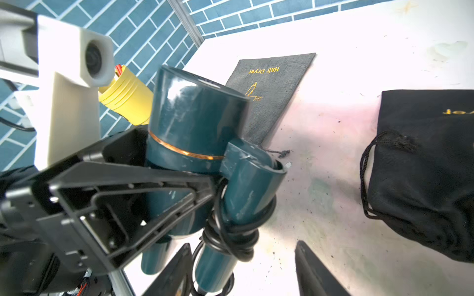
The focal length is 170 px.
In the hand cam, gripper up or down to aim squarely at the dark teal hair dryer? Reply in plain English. Move the hand up.
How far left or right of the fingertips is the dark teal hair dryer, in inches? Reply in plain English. Just about 0.8 in to the left.
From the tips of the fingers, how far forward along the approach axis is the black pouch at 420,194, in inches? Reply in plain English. Still 1.9 in.
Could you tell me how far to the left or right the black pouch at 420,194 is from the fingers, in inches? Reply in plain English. Close to 5.9 in to the right.
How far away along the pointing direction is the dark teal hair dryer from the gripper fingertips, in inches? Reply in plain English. About 0.9 in.
